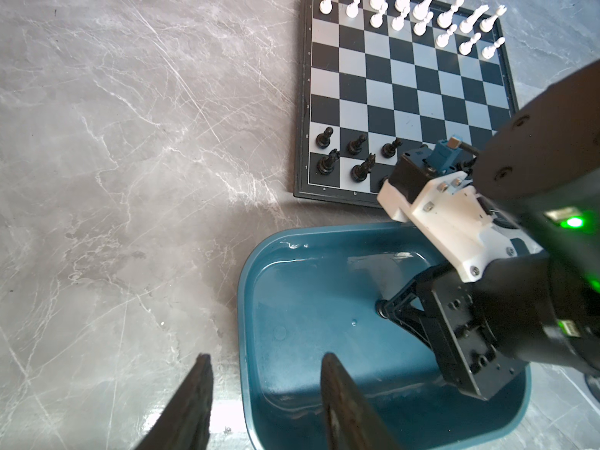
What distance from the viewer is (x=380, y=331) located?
0.28m

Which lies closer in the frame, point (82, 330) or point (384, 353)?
point (82, 330)

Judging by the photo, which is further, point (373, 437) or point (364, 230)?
point (364, 230)

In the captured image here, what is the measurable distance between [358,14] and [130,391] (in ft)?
1.58

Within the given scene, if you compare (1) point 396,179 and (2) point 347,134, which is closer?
(1) point 396,179

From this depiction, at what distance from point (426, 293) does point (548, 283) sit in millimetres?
53

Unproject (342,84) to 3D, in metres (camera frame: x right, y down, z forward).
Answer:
(0.050, -0.161, 0.321)

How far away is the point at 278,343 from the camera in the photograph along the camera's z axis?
248mm

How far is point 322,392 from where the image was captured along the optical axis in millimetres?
97

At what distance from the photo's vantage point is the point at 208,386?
8.0 centimetres

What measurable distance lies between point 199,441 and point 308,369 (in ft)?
0.64

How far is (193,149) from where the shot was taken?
0.27m

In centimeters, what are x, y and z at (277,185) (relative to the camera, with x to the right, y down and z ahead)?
(-2.7, -4.1, 28.8)

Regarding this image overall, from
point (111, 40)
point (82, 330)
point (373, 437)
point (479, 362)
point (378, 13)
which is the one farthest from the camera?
point (378, 13)

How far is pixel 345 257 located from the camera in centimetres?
28.8

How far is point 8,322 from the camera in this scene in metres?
0.19

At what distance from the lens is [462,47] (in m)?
0.39

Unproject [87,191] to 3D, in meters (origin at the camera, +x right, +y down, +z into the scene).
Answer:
(-0.208, -0.031, 0.229)

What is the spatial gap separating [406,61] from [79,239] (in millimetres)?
433

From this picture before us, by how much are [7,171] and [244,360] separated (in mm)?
277

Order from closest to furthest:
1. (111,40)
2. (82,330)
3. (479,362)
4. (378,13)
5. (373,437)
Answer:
(373,437) → (479,362) → (82,330) → (111,40) → (378,13)

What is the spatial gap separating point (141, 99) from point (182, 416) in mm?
305

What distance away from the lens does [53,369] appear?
193 mm
